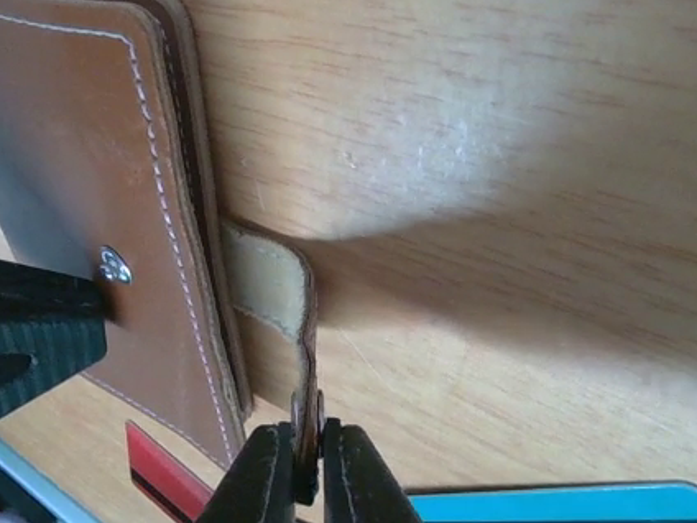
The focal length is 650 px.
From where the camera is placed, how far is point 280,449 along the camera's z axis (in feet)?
0.280

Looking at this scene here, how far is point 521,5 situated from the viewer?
0.069m

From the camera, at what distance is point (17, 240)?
154 mm

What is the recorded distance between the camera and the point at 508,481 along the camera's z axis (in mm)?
117

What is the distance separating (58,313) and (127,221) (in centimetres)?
2.8

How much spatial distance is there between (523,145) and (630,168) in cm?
1.2

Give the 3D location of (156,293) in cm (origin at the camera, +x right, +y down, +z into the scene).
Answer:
(-3.6, 0.6, 11.9)

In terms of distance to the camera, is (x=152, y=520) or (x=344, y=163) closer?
(x=344, y=163)

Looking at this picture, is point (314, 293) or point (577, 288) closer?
point (577, 288)

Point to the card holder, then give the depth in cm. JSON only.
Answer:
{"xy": [48, 135], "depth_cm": 11.2}

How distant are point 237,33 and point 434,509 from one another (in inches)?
3.83

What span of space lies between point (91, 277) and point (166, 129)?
59mm

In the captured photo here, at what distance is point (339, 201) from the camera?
0.330 feet

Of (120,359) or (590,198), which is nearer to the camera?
(590,198)

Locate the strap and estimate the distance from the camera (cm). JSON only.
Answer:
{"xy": [268, 285], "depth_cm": 12.1}

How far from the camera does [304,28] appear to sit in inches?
3.37

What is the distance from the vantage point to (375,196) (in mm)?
96

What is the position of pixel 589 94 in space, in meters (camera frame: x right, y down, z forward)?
(0.026, -0.018, 0.070)

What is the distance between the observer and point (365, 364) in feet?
0.397
